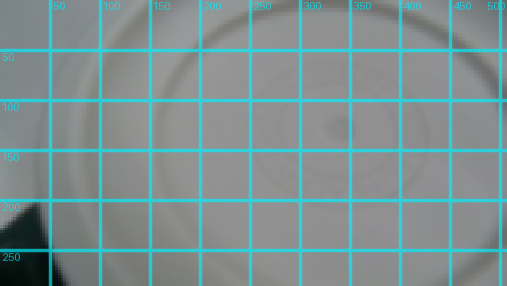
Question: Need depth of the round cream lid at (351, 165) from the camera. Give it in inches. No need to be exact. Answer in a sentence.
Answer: Seen from the camera, the round cream lid at (351, 165) lies at a depth of 3 inches.

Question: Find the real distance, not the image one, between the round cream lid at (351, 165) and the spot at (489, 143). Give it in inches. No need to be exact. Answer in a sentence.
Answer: The straight-line distance between the round cream lid at (351, 165) and the spot at (489, 143) is 1 inch.

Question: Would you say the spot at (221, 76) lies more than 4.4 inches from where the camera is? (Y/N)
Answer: N

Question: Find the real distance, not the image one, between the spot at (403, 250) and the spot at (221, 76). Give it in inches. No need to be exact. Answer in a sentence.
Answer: In the real scene, the spot at (403, 250) and the spot at (221, 76) are separated by 2 inches, point to point.

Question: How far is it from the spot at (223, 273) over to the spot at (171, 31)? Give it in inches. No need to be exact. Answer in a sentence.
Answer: Between the spot at (223, 273) and the spot at (171, 31), the distance is 2 inches.

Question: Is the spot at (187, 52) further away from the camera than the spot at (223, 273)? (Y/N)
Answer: Y

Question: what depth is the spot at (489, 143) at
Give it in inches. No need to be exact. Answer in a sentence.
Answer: The estimated depth of the spot at (489, 143) from the camera is 3 inches.

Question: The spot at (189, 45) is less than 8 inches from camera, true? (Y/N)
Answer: Y

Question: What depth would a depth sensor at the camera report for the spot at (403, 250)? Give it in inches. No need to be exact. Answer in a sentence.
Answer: The distance from the camera to the spot at (403, 250) is 3 inches.

